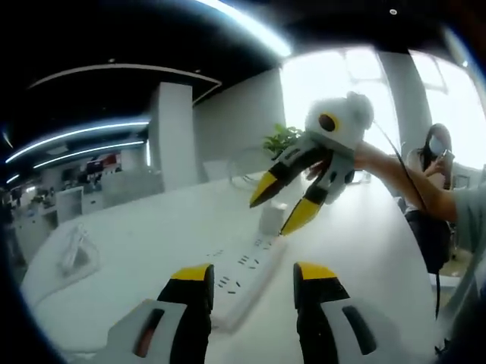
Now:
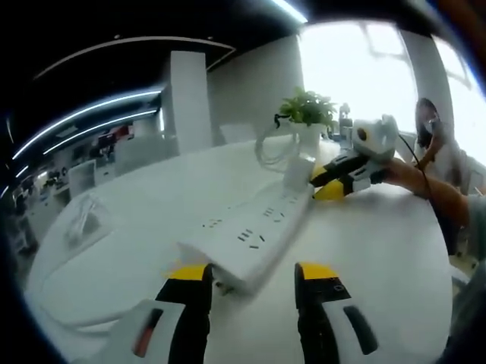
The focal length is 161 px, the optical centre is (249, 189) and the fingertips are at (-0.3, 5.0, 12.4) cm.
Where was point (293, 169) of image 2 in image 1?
[267, 216]
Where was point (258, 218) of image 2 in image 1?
[234, 265]
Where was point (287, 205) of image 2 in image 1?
[261, 252]
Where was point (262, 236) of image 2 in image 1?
[238, 283]
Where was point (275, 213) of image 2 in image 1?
[250, 260]
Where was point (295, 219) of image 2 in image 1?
[269, 265]
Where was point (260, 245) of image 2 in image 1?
[237, 290]
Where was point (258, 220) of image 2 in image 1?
[234, 267]
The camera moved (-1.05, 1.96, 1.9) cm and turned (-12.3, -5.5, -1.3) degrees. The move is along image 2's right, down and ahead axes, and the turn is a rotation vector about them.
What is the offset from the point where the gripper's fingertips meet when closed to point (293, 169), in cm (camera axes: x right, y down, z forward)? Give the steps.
Same point in image 1: (267, 216)
Lens distortion: too large to triangulate
Estimated depth: about 23.3 cm
Right of the camera: about 6.6 cm
Down from the camera: about -3.0 cm
Offset = (right, down, depth) - fingertips = (6.6, -3.0, 23.3) - (-0.3, 5.0, 12.4) = (6.9, -8.0, 10.9) cm
If I closed now, would that point be between the fingertips? no
